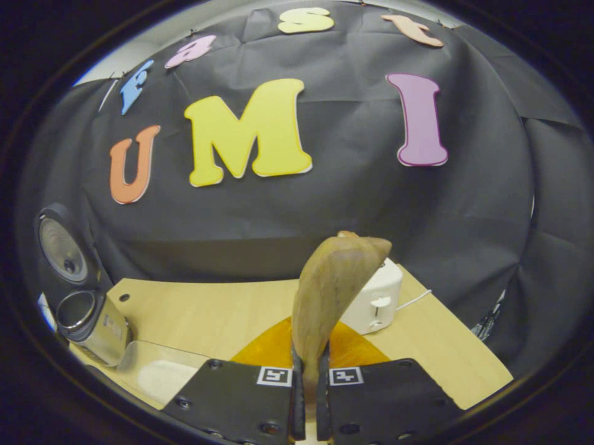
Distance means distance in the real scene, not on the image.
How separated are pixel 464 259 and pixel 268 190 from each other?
0.65 metres

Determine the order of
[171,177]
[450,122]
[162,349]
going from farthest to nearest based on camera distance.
[171,177] → [450,122] → [162,349]

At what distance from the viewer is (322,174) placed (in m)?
0.49

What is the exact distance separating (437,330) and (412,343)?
74 mm

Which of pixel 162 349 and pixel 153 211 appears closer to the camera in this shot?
pixel 162 349

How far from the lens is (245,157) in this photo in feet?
1.65

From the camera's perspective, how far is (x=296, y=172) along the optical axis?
0.49 meters

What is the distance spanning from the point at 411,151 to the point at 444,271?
432mm

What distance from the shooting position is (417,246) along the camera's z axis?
1.784 feet

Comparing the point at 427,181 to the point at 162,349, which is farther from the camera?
the point at 427,181

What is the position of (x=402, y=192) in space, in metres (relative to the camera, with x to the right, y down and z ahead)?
(0.273, -0.095, 0.478)

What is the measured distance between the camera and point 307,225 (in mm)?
537

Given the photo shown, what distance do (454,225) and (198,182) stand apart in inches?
30.23

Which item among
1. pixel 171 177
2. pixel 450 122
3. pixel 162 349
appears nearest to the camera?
pixel 162 349

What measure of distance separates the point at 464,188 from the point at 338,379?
0.62 metres

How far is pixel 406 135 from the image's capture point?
411 millimetres

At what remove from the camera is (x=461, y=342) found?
9.49 inches

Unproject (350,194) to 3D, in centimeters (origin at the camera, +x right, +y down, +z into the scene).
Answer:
(13.4, -8.1, 49.7)

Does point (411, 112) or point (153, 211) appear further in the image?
point (153, 211)

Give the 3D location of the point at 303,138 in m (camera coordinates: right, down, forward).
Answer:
(0.014, -0.238, 0.471)

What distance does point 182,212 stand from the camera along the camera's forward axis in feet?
1.84

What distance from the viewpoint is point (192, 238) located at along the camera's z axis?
0.57m

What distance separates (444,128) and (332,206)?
15.94 inches
